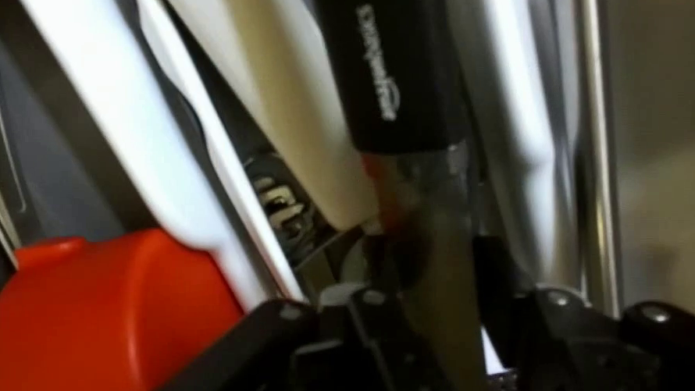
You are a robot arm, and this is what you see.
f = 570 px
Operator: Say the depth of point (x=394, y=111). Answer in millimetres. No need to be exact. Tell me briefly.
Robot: Depth: 131 millimeters.
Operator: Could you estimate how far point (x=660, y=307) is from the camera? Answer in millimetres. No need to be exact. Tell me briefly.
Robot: 123 millimeters from the camera.
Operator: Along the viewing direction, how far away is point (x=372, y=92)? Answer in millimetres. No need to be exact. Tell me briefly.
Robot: 131 millimeters from the camera.
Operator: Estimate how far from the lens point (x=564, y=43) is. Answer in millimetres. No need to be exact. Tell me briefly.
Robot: Depth: 162 millimeters.
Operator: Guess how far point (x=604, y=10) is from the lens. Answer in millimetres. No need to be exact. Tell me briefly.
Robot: The camera is 158 millimeters from point (x=604, y=10).
